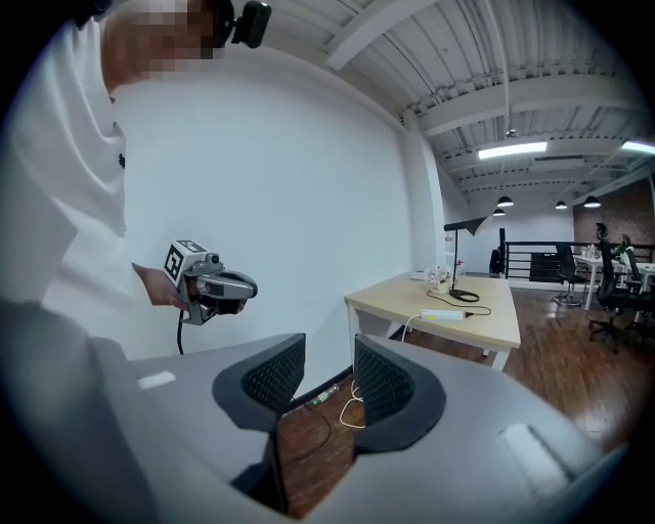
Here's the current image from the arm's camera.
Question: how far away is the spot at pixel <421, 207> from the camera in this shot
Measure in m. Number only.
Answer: 1.650

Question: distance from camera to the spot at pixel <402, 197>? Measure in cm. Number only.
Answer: 156.4

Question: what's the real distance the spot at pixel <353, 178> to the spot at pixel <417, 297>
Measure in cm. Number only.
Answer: 97.6

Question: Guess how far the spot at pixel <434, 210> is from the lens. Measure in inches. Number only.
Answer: 62.4

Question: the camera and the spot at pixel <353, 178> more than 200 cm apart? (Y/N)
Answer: N.

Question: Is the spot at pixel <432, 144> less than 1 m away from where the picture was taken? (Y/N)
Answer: N.

